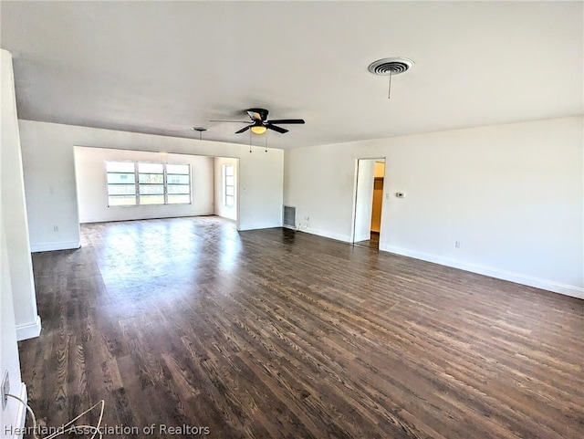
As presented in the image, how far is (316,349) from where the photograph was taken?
259cm

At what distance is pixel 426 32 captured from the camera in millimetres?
1848

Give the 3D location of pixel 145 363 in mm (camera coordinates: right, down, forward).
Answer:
(-1190, 1172, 2324)

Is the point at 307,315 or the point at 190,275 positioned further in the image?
the point at 190,275

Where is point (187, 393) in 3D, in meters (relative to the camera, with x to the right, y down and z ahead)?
(-0.74, 1.23, 2.01)

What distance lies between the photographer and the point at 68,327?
2848 mm

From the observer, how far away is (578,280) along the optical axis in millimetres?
3891

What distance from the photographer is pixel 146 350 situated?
98.1 inches

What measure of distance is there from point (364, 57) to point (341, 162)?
491cm

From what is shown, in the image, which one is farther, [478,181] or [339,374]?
[478,181]

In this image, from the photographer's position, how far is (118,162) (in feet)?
30.9

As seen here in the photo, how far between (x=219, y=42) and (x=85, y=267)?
4.38 meters

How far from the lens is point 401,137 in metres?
5.69

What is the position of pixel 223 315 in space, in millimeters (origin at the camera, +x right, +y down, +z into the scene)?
(-762, 1059, 3162)

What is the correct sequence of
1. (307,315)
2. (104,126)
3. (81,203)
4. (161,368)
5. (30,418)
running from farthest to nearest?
(81,203)
(104,126)
(307,315)
(161,368)
(30,418)

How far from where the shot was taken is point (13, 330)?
1781 mm

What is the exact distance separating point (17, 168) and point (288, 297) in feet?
9.77

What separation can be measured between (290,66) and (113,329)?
2.98 m

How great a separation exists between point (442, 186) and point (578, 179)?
5.76 ft

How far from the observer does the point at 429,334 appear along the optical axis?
2873 mm

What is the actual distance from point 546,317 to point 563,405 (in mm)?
1693

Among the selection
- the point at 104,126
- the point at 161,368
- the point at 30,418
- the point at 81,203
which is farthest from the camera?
the point at 81,203

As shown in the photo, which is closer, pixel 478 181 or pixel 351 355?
pixel 351 355
